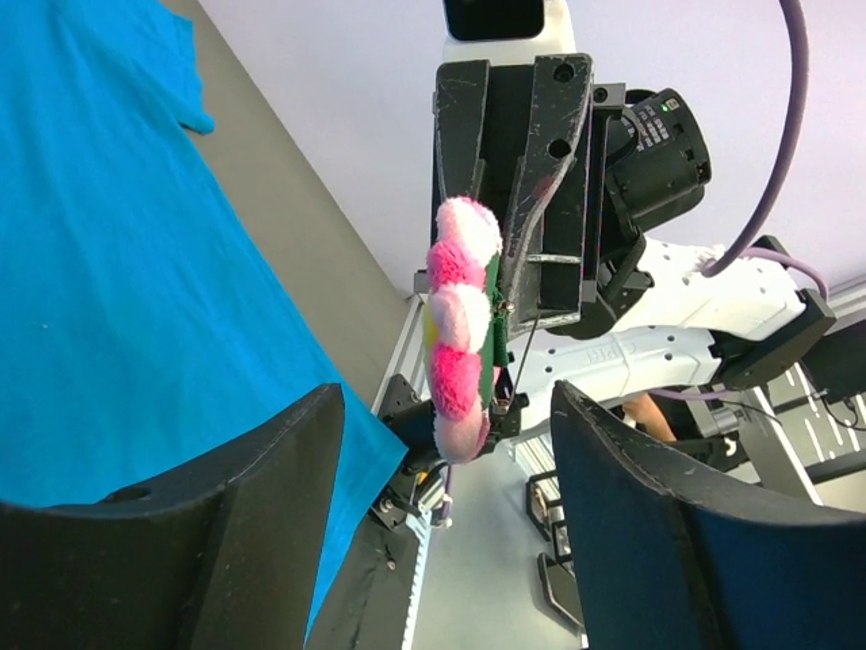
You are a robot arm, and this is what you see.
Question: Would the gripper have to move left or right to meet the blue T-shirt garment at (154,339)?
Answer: left

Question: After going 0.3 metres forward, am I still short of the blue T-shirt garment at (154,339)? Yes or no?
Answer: no

